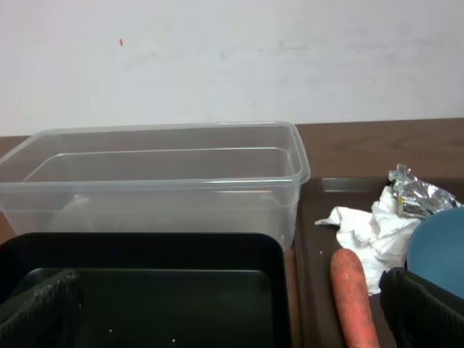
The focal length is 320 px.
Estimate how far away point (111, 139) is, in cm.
39.6
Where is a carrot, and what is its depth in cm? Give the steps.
Location: (350, 295)
Edges: (334, 303), (368, 296)
Apparent size = sqrt((368 - 334)^2 + (303 - 296)^2) = 35 px
Physical size ≈ 2.7 cm
Distance = focal length * physical size / apparent size = 320 * 2.7 / 35 = 24.7 cm
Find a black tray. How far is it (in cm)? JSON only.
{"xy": [144, 279], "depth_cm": 30.3}
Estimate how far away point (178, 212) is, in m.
0.292
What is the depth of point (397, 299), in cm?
8.8
